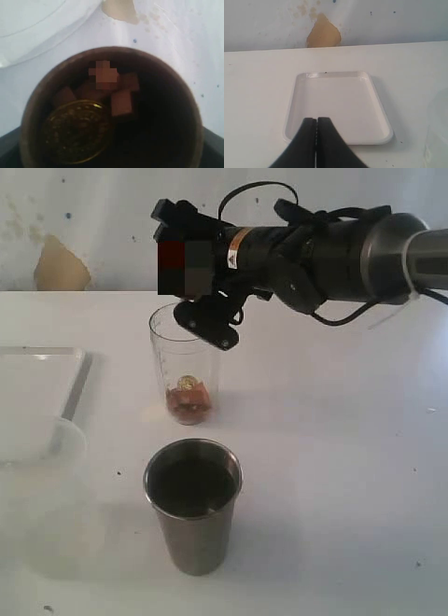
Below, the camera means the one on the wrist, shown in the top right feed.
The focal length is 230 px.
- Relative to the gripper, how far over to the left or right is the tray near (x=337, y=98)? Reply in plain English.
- Measured left/right from the fingertips, the tray near (x=337, y=98) sits 4.9 cm to the right.
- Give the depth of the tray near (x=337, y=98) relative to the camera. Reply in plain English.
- Seen from the camera, the tray near (x=337, y=98) lies at a depth of 47.3 cm.
